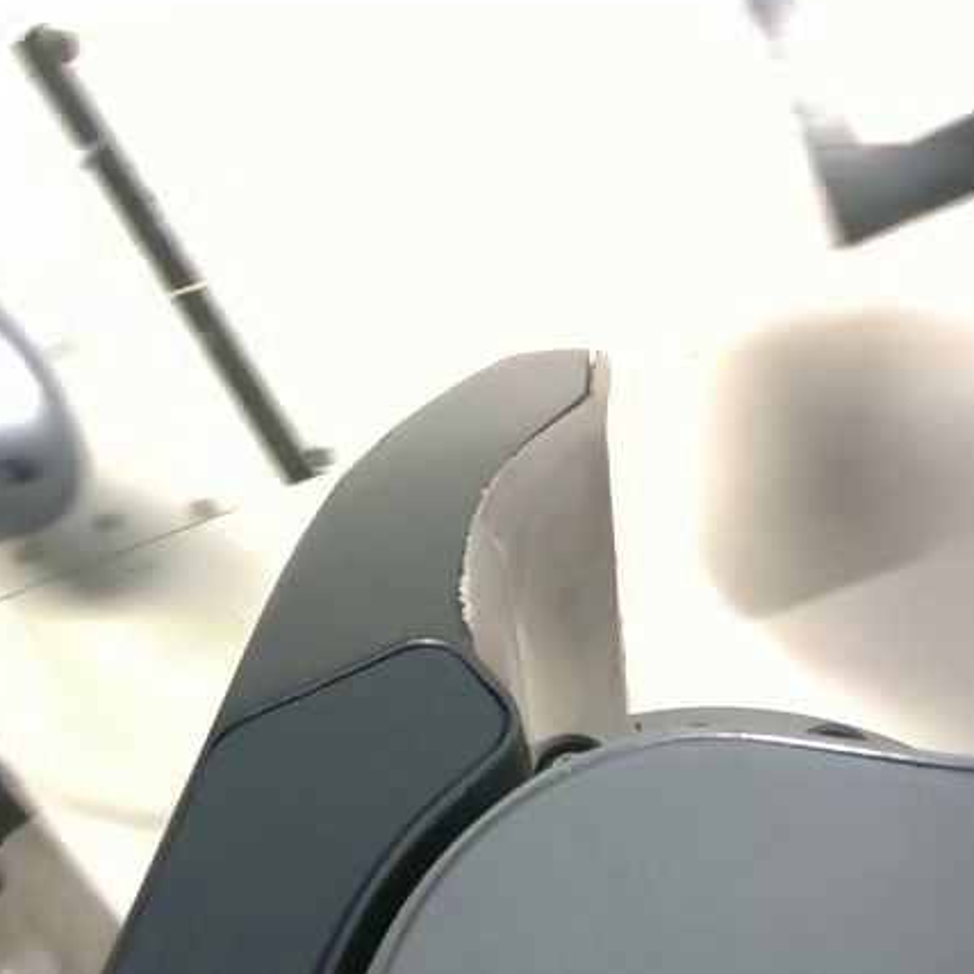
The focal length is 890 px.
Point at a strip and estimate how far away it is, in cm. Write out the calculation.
Position in the image: (164, 246)
Endpoints: (34, 27), (311, 477)
Span in pixels = √((311 - 34)² + (477 - 27)²) = 528 px
Actual span ≈ 15.0 cm
Distance = focal length × actual span / span in pixels = 890 × 15.0 / 528 = 25.3 cm
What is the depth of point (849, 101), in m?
0.185
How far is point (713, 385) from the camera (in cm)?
22.3
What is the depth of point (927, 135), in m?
0.183
